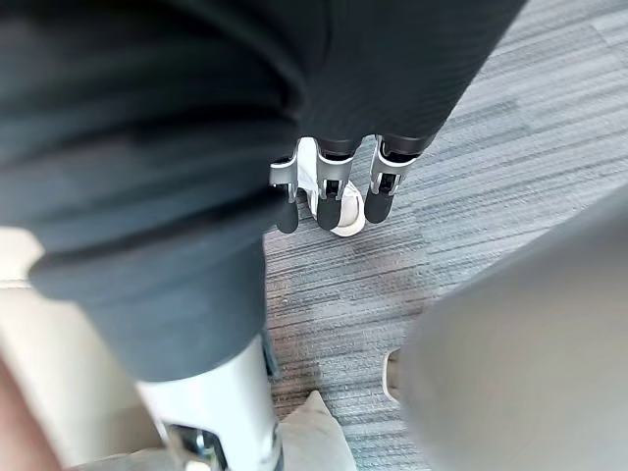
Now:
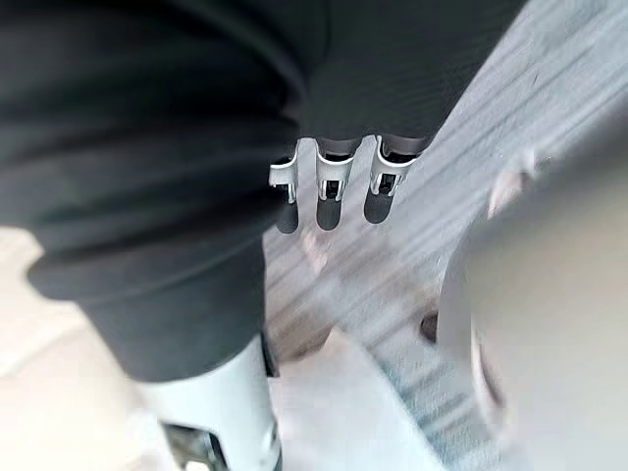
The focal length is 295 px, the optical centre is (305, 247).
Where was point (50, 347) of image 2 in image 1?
hidden
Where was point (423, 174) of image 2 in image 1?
[494, 159]
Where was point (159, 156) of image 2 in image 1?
on the gripper
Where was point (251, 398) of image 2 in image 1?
on the gripper
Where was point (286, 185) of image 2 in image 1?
on the gripper
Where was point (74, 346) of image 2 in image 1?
hidden
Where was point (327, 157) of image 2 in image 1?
on the gripper
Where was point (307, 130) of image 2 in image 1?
on the gripper
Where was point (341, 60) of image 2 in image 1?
on the gripper
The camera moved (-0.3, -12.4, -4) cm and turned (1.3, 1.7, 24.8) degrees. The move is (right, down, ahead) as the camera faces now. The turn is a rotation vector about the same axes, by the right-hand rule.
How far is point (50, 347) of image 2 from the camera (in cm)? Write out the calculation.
Same point in image 1: hidden, so can't triangulate
Depth ≈ 36.3 cm
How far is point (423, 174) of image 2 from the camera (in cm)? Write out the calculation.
Same point in image 1: (494, 159)
Lens distortion: small
Corrected for the turn = (494, 159) rotated by (-1.3, -1.7, -24.8) degrees = (429, 100)
Parallax in y = 100 - 174 = -74 px
Pixels from centre = 100 - 247 = -147 px
Depth = (focal length * move down - pixels from centre * move ahead) / parallax = (295 * (-12.4) - (-147) * (-4)) / (-74) = (-3658 - 588) / (-74) = -4246 / (-74) = 57.4 cm
